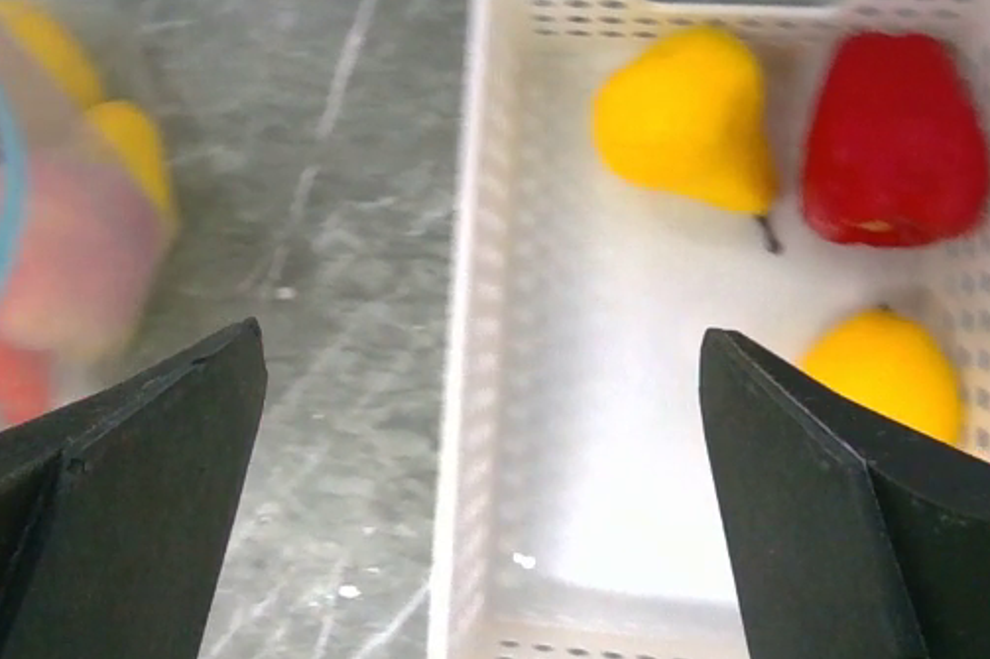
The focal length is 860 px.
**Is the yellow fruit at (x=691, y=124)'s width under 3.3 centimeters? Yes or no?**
No

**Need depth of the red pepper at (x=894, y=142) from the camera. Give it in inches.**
12.7

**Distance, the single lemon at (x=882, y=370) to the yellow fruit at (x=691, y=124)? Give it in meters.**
0.120

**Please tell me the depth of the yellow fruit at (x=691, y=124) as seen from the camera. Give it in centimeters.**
33.6

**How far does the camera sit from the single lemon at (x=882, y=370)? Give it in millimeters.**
329

